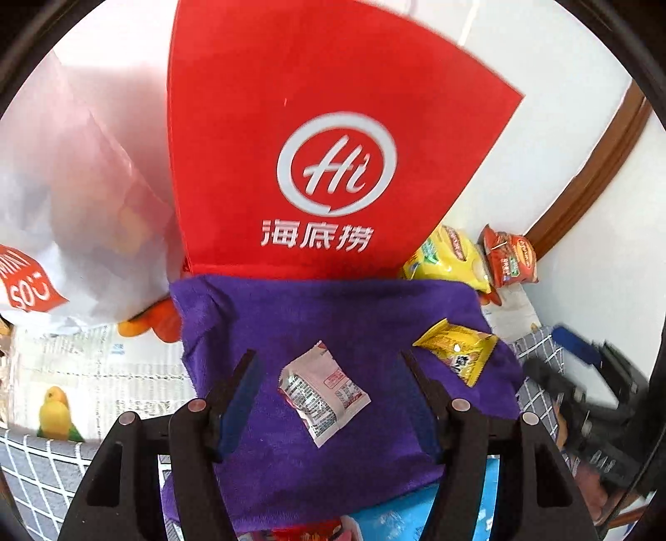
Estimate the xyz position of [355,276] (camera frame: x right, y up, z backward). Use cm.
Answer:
(2.9, 1.3, -26.6)

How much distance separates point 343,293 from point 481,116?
21.0 centimetres

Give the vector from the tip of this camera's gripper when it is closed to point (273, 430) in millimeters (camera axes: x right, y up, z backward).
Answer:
(-45, -84, -58)

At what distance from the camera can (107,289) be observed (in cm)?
15.0

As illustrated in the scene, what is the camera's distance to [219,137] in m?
0.122

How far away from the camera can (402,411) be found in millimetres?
227

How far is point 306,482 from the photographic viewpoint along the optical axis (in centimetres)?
16.2

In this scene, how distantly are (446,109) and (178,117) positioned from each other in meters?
0.165

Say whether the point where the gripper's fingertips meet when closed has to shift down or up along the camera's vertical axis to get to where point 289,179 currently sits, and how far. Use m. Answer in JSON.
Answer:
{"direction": "up", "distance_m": 0.109}

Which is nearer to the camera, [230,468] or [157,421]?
[157,421]

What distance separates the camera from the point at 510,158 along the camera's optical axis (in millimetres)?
294

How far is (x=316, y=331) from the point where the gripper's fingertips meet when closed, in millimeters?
120

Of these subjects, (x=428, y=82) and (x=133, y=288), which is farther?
(x=133, y=288)

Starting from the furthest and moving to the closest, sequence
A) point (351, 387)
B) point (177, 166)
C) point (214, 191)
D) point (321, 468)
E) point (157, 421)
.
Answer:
point (351, 387) → point (321, 468) → point (214, 191) → point (177, 166) → point (157, 421)

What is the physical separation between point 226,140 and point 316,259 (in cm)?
13.5

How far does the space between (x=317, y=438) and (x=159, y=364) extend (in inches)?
6.19

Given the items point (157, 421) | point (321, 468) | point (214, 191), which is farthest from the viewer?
point (321, 468)

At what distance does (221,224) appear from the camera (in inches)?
7.06

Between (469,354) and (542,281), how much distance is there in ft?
1.557

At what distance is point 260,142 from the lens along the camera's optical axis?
0.436 feet

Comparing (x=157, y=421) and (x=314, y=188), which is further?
(x=314, y=188)

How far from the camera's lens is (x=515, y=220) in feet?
1.438

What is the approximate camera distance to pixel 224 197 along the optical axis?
160 millimetres

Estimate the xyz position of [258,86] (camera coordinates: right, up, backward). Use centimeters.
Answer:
(-3.7, 10.8, -10.1)

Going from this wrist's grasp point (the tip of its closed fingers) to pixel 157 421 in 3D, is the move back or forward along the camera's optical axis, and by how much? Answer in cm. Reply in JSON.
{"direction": "back", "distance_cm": 6.4}

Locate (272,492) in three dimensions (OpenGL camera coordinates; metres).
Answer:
(-0.042, -0.153, -0.144)

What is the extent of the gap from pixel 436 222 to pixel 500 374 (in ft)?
0.657
